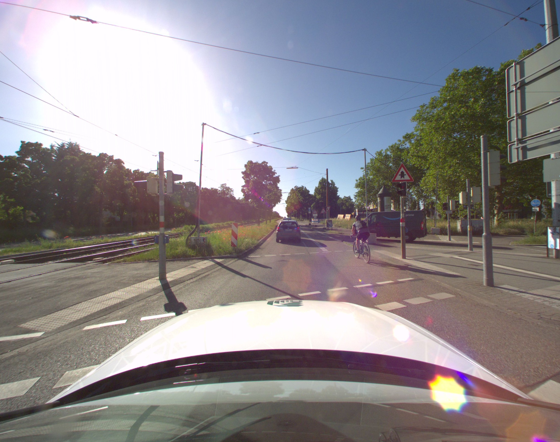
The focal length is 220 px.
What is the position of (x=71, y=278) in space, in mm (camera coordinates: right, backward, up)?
(-5411, -5656, -1472)

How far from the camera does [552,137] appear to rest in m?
5.74

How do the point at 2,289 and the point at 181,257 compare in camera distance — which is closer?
the point at 2,289

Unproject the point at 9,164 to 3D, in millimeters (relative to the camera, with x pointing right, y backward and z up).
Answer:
(-38259, -30766, 7930)

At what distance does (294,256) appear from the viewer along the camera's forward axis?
9076 mm

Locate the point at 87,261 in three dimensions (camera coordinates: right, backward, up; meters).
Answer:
(-7.91, -8.96, -1.66)

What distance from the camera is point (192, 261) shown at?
25.8 ft

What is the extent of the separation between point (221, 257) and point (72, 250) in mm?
9131

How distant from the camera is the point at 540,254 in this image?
943cm

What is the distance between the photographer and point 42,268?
7024 mm

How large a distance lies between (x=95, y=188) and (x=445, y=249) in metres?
42.0

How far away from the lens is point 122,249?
12215 mm

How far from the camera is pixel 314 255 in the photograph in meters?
9.54

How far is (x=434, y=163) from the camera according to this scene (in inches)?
1115

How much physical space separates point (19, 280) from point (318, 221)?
1984 inches

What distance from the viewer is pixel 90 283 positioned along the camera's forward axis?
514cm

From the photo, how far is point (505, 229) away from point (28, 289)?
30.6 m

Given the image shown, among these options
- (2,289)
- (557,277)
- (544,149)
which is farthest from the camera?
(544,149)

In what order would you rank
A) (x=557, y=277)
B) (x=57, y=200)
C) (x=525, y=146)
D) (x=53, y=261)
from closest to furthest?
(x=557, y=277)
(x=525, y=146)
(x=53, y=261)
(x=57, y=200)

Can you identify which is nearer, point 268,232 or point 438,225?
point 268,232

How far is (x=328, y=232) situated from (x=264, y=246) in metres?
14.1

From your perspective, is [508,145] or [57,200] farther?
[57,200]

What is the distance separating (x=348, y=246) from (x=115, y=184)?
36.7 metres
